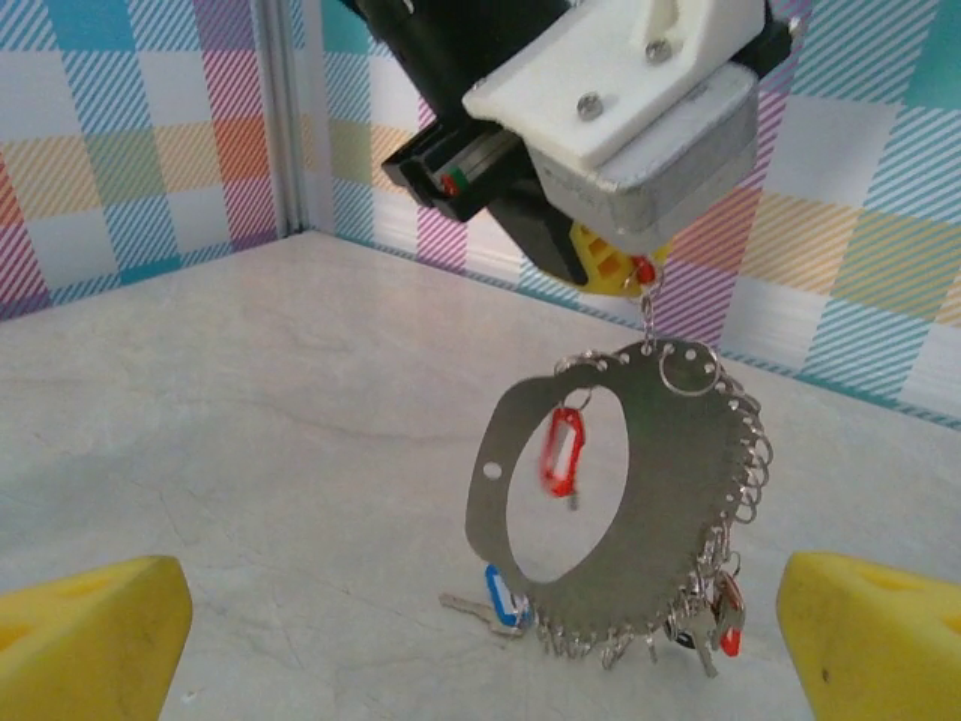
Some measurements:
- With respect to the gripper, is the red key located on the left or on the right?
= right
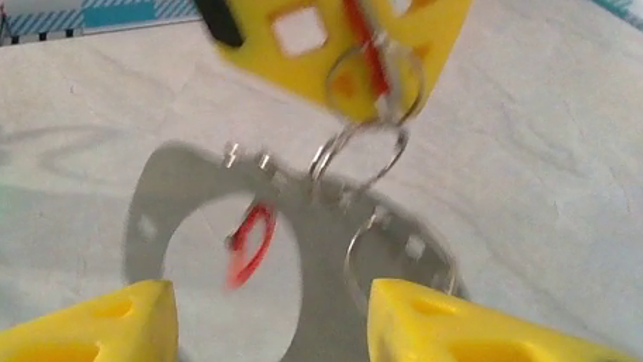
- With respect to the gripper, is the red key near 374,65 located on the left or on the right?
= right
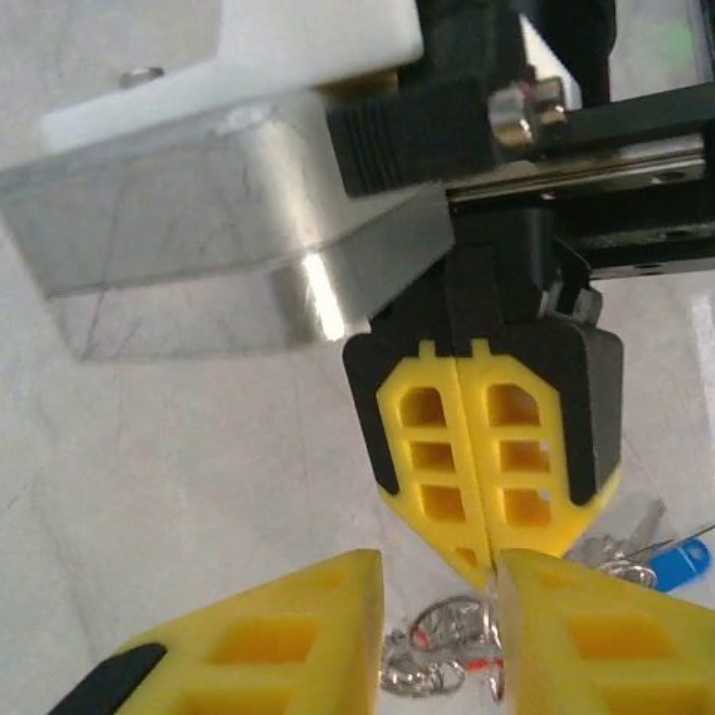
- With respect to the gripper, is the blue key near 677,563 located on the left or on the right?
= right
